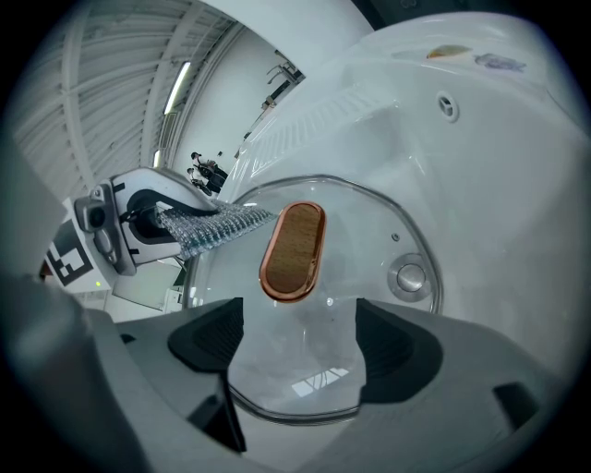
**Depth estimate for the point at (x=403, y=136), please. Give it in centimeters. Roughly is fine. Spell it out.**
fifteen centimetres

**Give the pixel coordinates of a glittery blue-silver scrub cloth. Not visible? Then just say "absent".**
(x=217, y=225)

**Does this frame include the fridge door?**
nope

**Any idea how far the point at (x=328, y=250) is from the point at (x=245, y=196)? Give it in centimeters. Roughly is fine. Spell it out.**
sixteen centimetres

